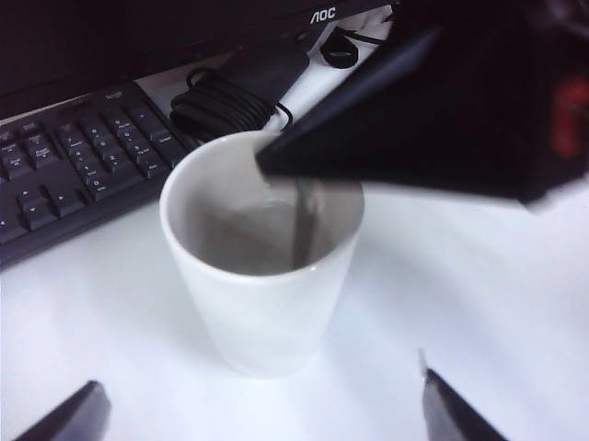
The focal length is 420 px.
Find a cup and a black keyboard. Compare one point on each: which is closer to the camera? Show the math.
Cup: at (267, 303), depth ~ 16.1 cm
Black keyboard: at (64, 174), depth ~ 31.0 cm
Compare the depths: 16.1 < 31.0
Closer: cup
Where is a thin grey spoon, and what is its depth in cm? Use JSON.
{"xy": [302, 225], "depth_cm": 22.8}
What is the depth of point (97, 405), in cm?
9.7
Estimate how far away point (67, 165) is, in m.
0.32
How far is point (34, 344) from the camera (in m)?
0.26
